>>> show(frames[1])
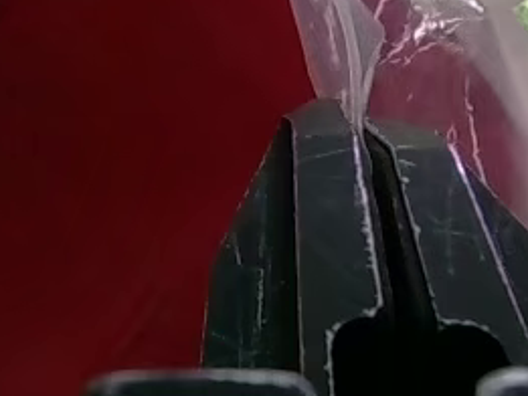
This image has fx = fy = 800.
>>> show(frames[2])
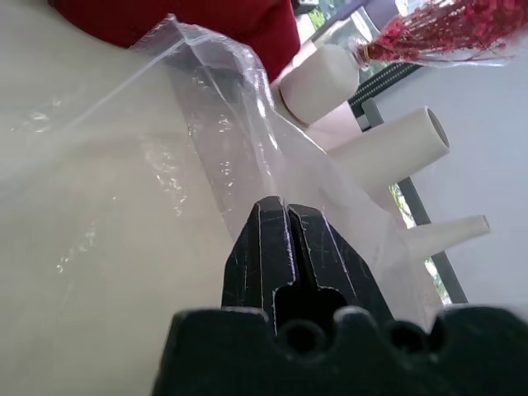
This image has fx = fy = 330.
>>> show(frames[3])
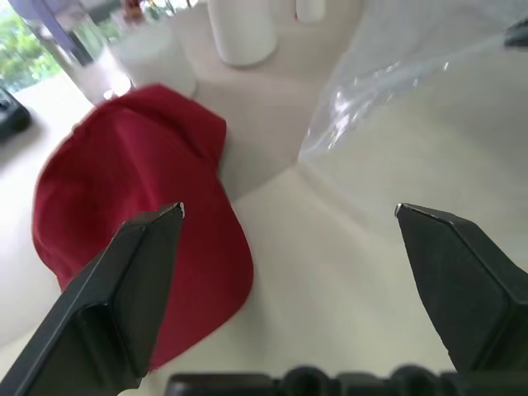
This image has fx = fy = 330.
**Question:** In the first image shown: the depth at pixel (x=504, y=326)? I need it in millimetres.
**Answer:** 64 millimeters, roughly.

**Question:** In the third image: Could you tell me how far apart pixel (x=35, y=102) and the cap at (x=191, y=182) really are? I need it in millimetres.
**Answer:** Roughly 290 millimeters.

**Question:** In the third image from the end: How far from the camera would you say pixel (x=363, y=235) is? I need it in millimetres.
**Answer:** Around 70 millimeters.

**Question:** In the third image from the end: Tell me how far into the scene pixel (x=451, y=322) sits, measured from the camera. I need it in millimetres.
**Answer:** Maybe 63 millimeters.

